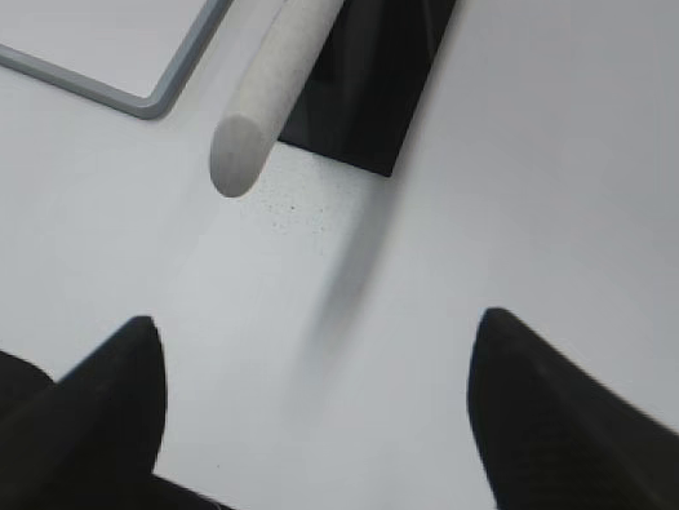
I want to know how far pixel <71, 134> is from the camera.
14.0 in
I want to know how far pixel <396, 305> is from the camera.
13.0 in
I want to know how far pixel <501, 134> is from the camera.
14.2 in
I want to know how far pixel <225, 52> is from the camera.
14.8 in
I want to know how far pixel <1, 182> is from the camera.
13.7 in
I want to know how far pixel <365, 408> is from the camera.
12.4 in
